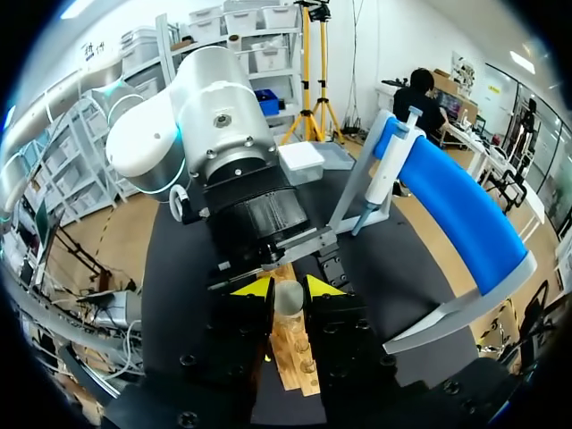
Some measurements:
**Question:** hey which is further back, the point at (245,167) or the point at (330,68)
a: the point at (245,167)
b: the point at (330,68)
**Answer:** b: the point at (330,68)

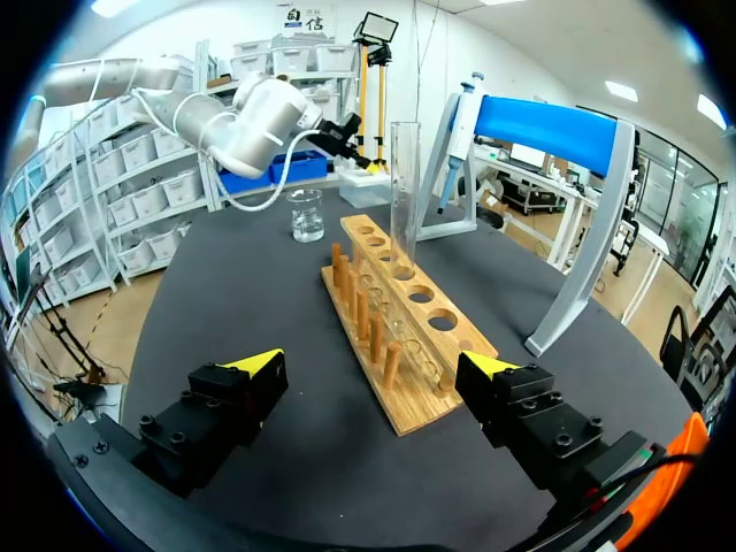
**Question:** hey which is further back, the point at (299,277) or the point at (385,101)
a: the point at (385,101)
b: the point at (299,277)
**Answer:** a: the point at (385,101)

